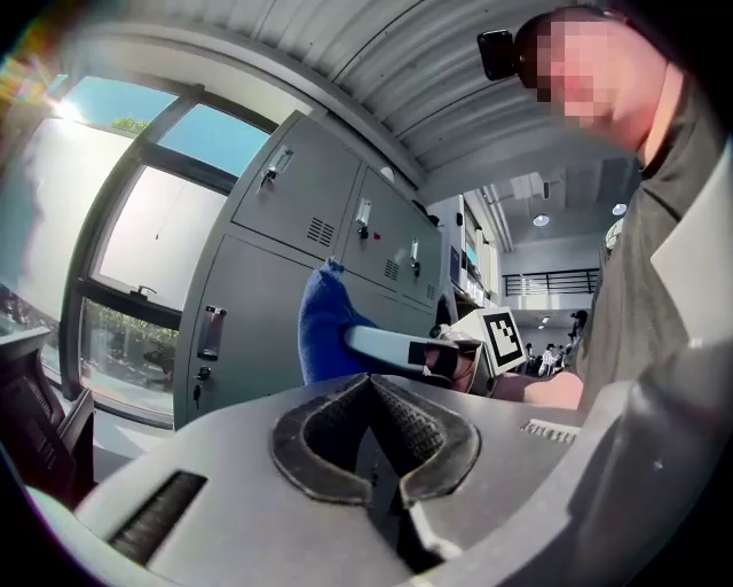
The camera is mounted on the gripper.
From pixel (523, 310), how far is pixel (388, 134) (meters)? Around 5.198m
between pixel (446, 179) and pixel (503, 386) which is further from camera Pixel (446, 179)
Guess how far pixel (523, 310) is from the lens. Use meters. Around 3.763m
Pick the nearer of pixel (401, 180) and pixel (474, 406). Pixel (474, 406)
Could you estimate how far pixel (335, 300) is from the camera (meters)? Around 0.153m
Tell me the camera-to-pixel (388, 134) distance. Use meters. Around 1.182m
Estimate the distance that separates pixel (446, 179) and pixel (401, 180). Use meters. Around 0.418m
